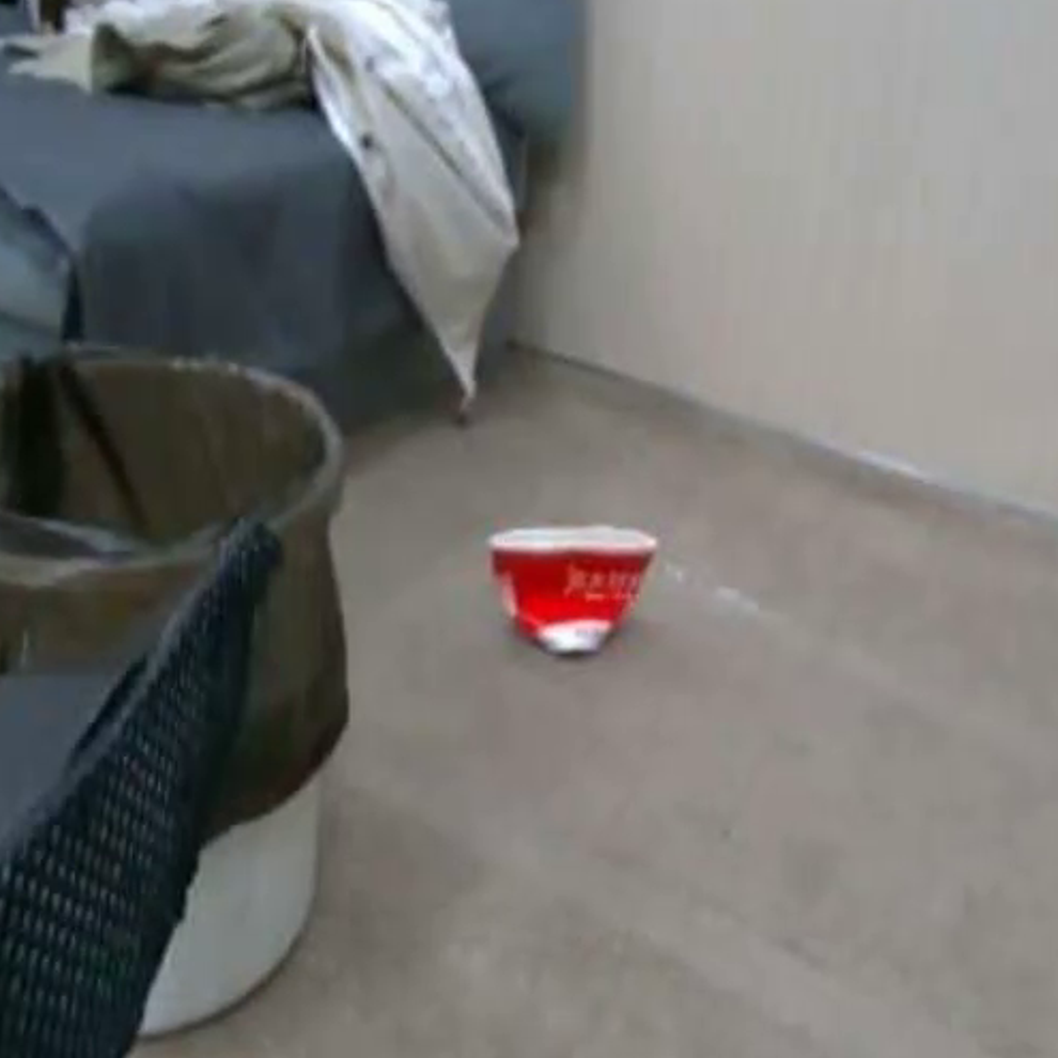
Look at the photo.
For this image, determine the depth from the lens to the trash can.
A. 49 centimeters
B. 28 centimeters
A.
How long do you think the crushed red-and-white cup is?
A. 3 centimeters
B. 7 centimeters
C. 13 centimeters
C.
